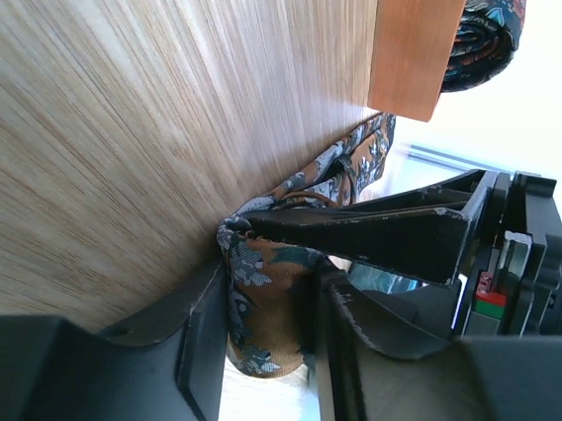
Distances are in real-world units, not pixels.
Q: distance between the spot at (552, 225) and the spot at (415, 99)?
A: 178 mm
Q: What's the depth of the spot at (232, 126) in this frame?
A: 126 mm
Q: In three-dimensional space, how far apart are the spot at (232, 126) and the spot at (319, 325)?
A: 69 mm
